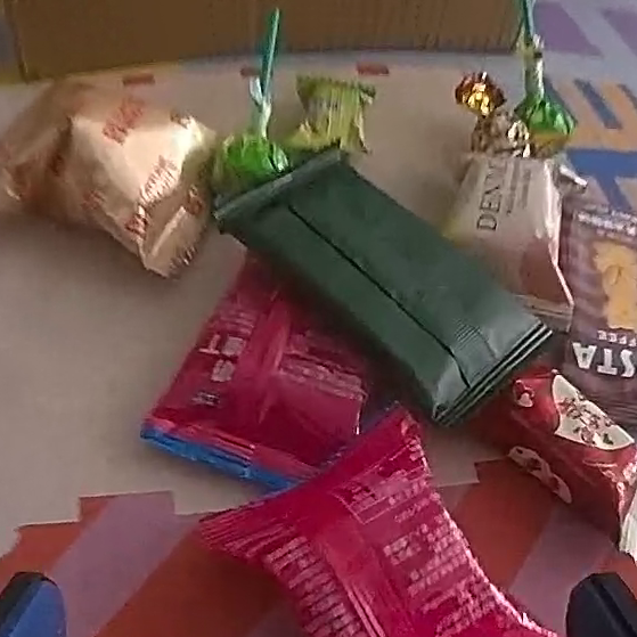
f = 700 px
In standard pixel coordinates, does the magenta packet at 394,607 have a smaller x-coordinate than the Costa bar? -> Yes.
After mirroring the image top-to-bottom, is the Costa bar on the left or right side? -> Right.
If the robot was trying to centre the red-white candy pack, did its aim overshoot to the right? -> No.
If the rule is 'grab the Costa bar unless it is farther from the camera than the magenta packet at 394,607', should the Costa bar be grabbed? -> No.
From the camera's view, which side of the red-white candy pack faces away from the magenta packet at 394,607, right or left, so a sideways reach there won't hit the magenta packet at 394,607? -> Right.
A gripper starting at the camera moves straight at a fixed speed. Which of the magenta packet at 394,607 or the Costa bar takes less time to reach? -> The magenta packet.
